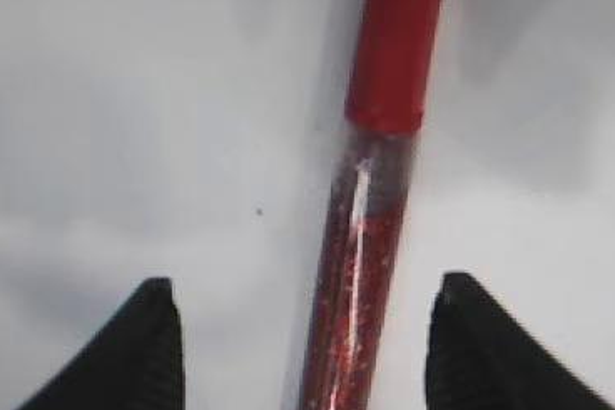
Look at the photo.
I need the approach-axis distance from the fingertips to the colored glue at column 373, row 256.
~0.029 metres
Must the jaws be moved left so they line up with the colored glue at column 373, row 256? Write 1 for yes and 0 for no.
0
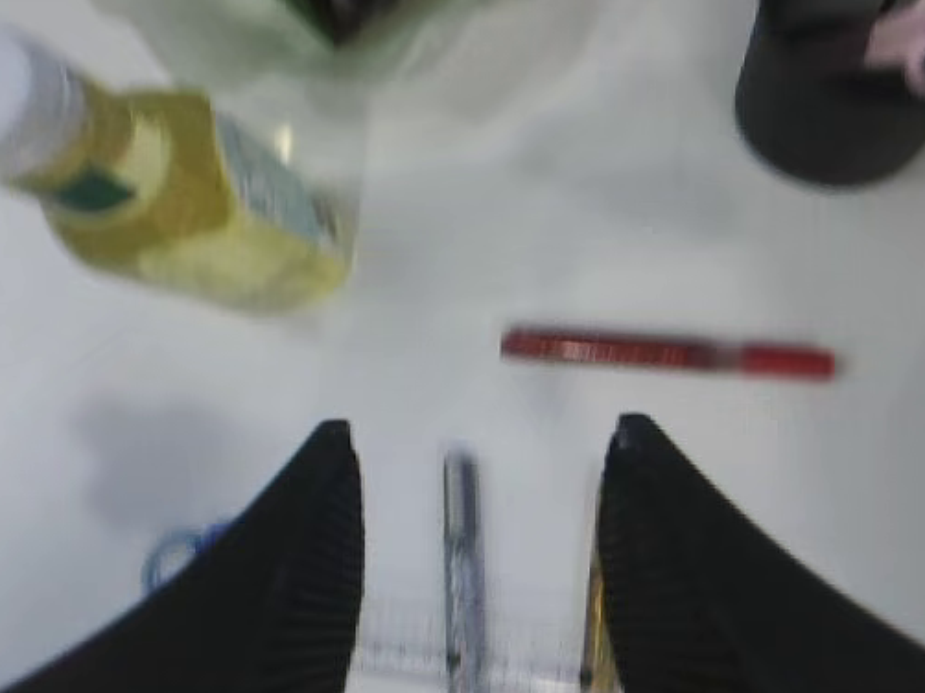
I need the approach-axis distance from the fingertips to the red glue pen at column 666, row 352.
~0.213 metres
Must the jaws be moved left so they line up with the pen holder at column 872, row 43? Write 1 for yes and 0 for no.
0
